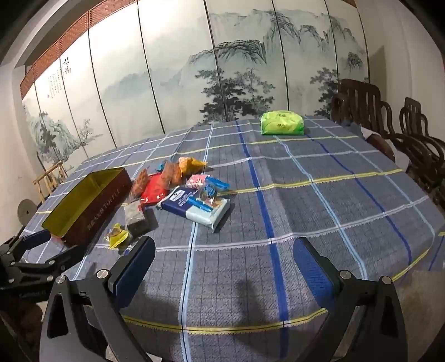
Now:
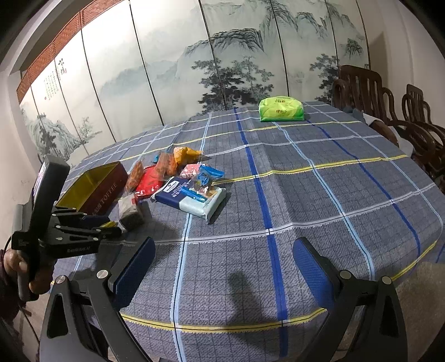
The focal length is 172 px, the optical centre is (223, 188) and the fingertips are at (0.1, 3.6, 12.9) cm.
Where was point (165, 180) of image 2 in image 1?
[170, 189]
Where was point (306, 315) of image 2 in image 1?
[306, 316]
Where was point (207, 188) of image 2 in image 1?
[213, 199]
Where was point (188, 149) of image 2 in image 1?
[193, 160]
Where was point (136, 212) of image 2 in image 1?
[143, 219]
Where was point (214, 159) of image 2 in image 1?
[218, 171]
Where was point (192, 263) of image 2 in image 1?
[199, 268]
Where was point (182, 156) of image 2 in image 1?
[187, 166]
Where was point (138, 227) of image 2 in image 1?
[144, 234]
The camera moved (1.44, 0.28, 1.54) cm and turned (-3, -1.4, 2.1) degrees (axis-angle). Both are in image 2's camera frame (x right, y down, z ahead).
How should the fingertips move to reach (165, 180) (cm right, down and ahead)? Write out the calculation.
Match in image 1: (170, 189)
Lens distortion: small
With the camera's turn undone = (170, 189) rotated by (3, 1.4, -2.1) degrees = (174, 182)
Shift in x = 174 − 165 = 9 px, too small to triangulate
Estimated depth ≈ 31.5 cm
Right of the camera ≈ -11.1 cm
Down from the camera ≈ -1.5 cm
From the fingertips = (right, down, depth) − fingertips = (-11.1, -1.5, 31.5) − (0.1, 3.6, 12.9) = (-11.2, -5.1, 18.6) cm
If I closed now, would that point be between the fingertips? no
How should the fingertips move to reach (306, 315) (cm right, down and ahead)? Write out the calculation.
Match in image 1: (306, 316)
Lens distortion: too large to triangulate
Estimated depth ≈ 11.1 cm
Right of the camera ≈ 7.7 cm
Down from the camera ≈ 11.6 cm
From the fingertips = (right, down, depth) − fingertips = (7.7, 11.6, 11.1) − (0.1, 3.6, 12.9) = (7.6, 8.0, -1.8) cm
If I closed now, would that point be between the fingertips? no
